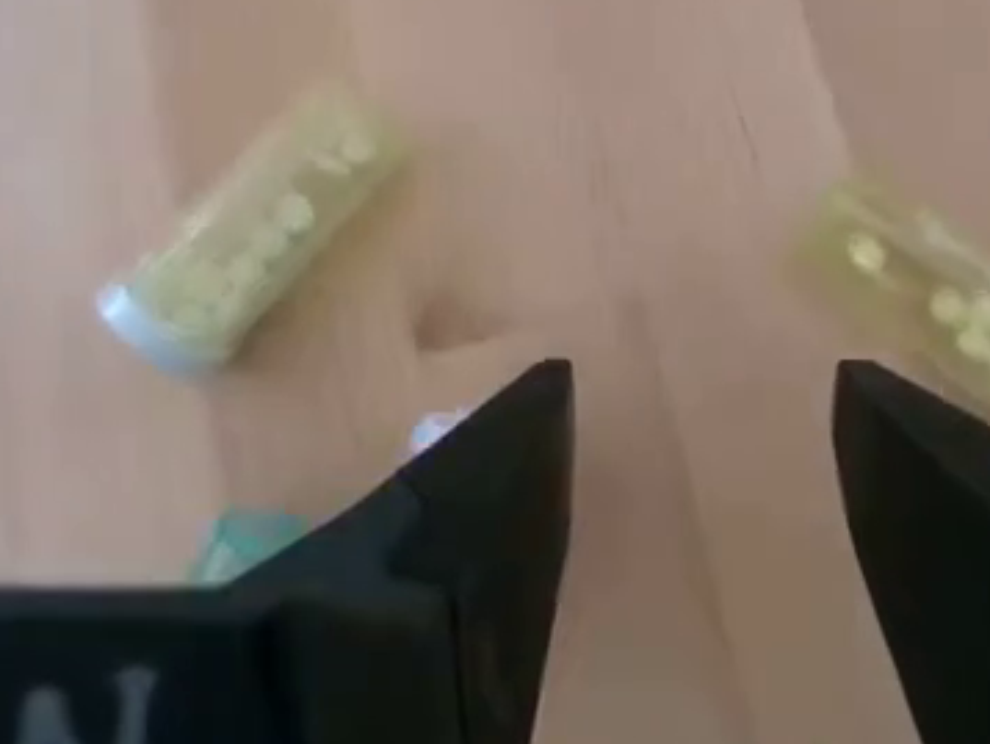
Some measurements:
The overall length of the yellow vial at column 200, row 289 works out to 2.7 inches.
